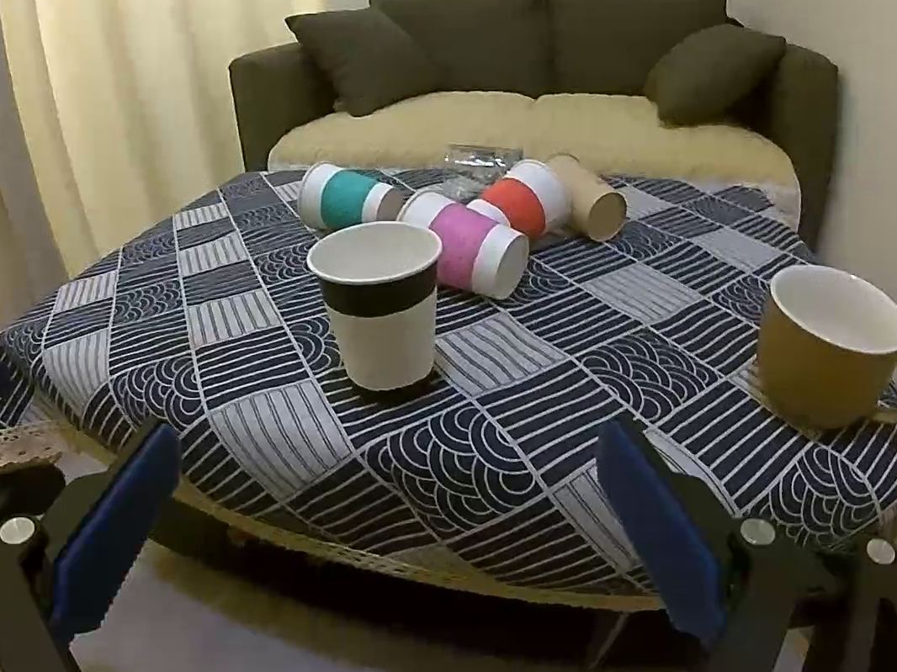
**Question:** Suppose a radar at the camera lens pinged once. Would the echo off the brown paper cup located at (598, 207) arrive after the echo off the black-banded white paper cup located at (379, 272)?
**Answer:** yes

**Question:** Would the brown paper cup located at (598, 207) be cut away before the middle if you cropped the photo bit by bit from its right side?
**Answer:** yes

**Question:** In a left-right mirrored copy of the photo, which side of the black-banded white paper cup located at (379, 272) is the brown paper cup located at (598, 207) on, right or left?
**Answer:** left

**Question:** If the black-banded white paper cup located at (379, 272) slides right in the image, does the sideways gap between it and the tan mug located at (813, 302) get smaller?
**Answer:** yes

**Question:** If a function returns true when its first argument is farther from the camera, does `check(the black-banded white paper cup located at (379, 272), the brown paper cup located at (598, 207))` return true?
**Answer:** no

